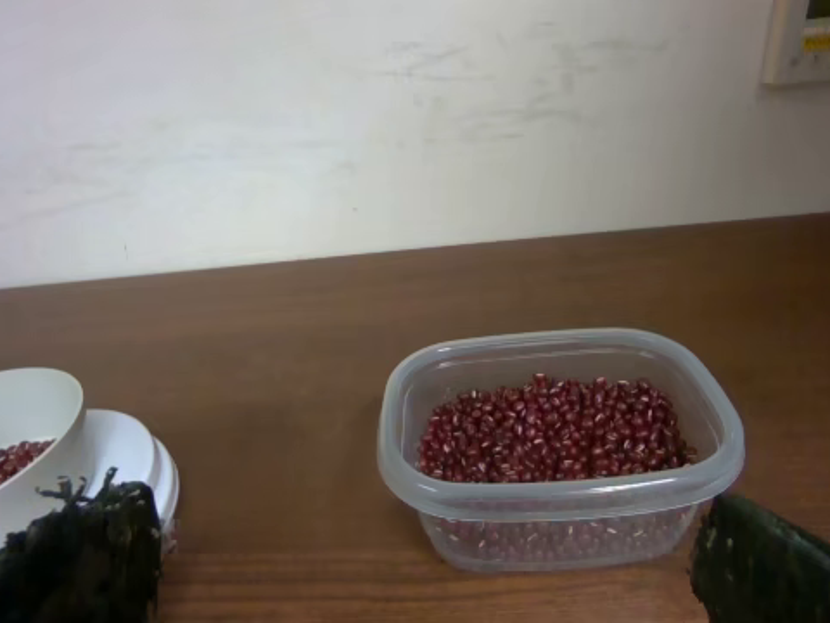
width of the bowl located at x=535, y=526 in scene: 15.4 cm.
